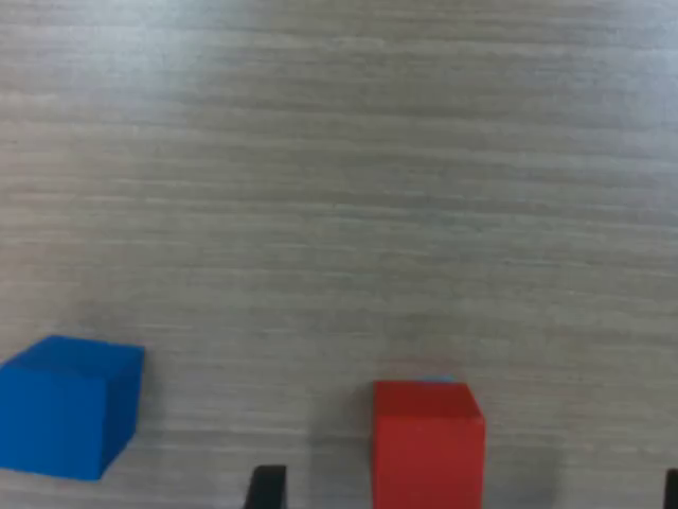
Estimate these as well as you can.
What's the camera's distance to the spot at pixel 42,436 in metres? Tell me briefly.

I'd estimate 0.150 metres.

Is the spot at pixel 377,461 less than 0.21 metres from the camera? True or false?

true

Estimate, in the real 3D scene, the distance from the spot at pixel 440,409 to the spot at pixel 528,53. (Unit: metres) Tell me briefly.

That's roughly 0.090 metres.

